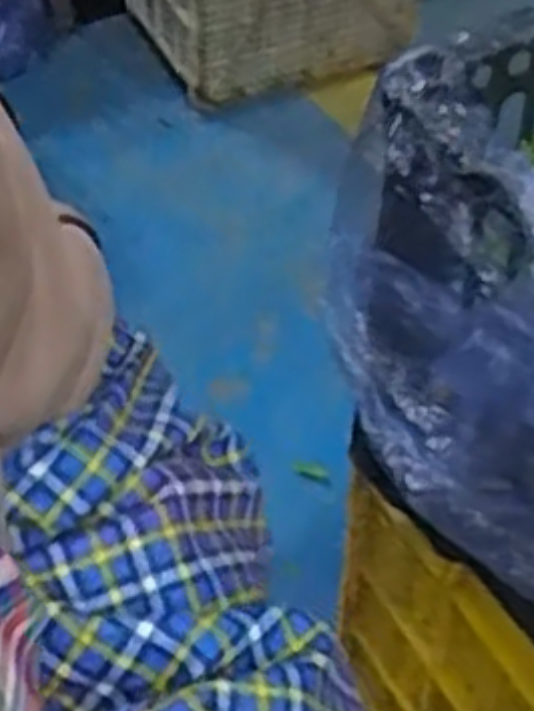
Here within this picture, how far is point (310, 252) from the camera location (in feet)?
5.089

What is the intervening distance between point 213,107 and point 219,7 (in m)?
0.157

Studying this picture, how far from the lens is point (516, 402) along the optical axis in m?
0.535

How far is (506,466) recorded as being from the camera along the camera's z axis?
1.810 ft

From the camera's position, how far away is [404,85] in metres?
0.562

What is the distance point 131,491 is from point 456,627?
1.605ft

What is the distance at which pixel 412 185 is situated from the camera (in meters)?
0.552

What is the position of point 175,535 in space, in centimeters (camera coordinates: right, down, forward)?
(-2.4, 4.6, 32.7)

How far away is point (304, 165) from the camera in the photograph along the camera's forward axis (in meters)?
1.730

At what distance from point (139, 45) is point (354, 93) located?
0.366 meters

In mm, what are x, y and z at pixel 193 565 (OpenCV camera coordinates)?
(-19, 54, 328)

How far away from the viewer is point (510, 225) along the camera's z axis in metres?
0.538

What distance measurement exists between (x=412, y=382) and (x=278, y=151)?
1157 mm

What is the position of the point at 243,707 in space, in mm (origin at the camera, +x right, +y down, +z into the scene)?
(-6, 78, 290)

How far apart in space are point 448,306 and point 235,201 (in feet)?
3.690

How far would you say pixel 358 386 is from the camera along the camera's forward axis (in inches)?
25.34

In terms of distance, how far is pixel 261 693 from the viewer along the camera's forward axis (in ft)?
0.964
